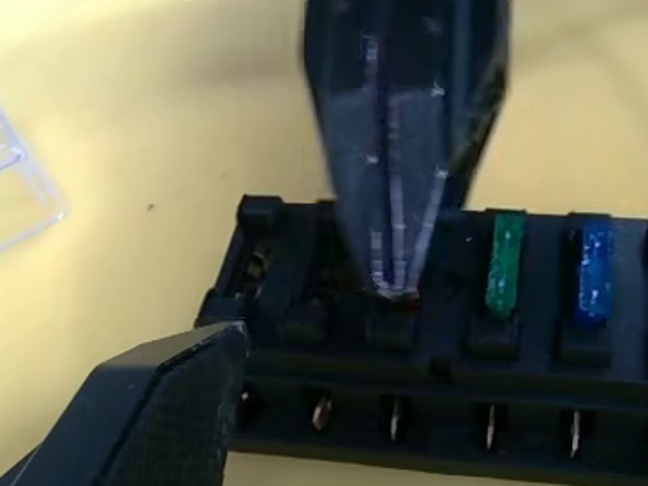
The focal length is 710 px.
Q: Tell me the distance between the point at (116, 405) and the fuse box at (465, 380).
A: 6.0 centimeters
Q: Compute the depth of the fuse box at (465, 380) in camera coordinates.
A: 11.4 centimeters
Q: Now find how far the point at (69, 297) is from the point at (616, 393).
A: 12.5 centimeters
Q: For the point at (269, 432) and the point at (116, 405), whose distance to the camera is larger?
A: the point at (269, 432)
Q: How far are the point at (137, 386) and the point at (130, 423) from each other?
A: 0.6 centimeters
